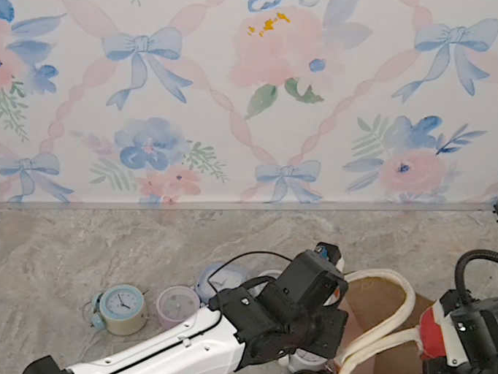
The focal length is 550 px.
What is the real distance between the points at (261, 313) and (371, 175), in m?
0.74
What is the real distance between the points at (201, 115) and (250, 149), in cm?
13.4
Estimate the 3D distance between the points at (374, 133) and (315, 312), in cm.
62.1
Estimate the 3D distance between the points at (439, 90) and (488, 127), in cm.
15.8
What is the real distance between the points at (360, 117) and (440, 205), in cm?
32.5
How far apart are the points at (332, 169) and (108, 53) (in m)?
0.53
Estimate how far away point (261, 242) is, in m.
1.18
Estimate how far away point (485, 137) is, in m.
1.13
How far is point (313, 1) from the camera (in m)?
0.92
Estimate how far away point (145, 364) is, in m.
0.51
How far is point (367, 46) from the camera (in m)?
0.98
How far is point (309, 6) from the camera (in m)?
0.93
